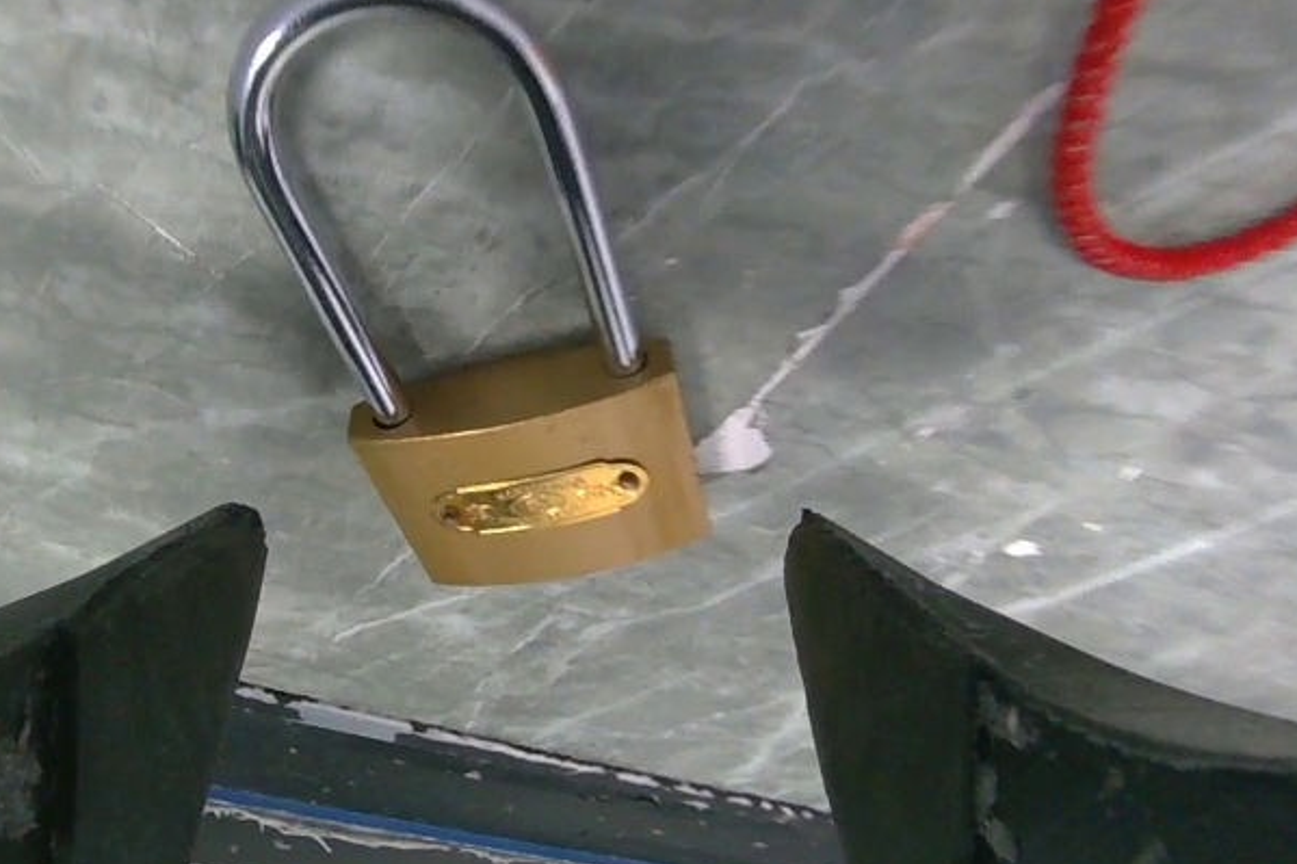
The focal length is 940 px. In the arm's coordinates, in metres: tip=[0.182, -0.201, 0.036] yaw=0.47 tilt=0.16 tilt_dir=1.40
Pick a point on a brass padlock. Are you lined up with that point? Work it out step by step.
Brass padlock: pixel (525, 453)
Spot straight below the gripper: (515, 458)
Error right in the picture ≈ 0.001 m
Error up in the picture ≈ 0.002 m
Picture right, in the arm's axes = (cos(yaw), sin(yaw)) = (cos(0.47), sin(0.47)) = (0.892, 0.453)
Picture up, in the arm's axes = (-sin(yaw), cos(yaw)) = (-0.453, 0.892)
Move = error right · picture right + error up · picture up = 0.001 · (0.892, 0.453) + 0.002 · (-0.453, 0.892) = (0.000, 0.002) m
Target = tip + move = (0.182, -0.201) + (0.000, 0.002) = (0.182, -0.199) m
Length of the move = √(0.000² + 0.002²) = 0.002 m
Lined up (within 0.02 m)? 0.002 < 0.02, so yes
